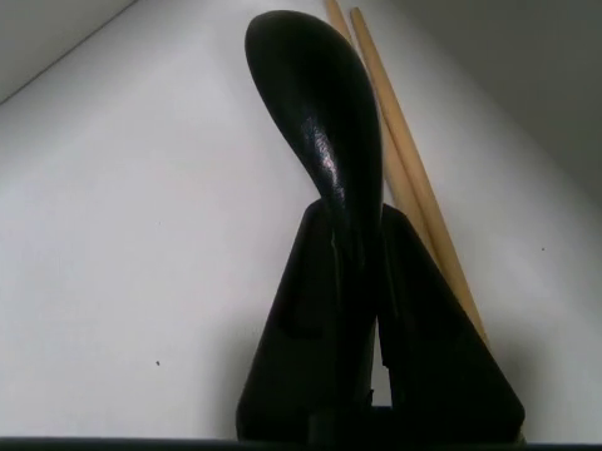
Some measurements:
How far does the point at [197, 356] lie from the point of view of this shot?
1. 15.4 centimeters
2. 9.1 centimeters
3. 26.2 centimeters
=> 1
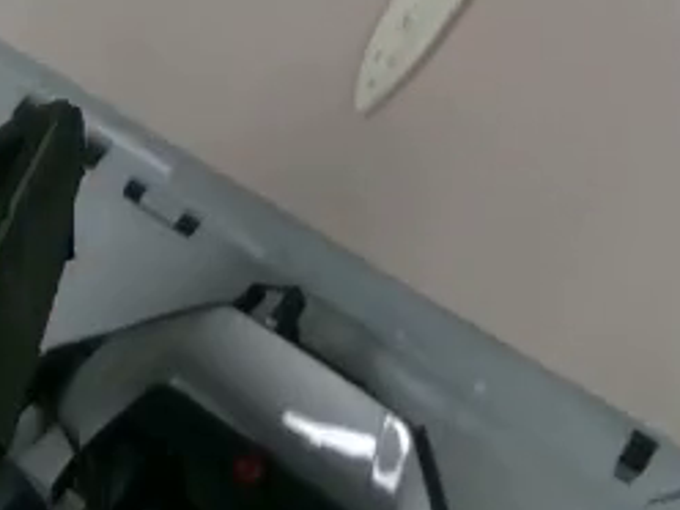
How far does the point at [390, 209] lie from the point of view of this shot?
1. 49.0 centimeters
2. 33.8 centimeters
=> 2
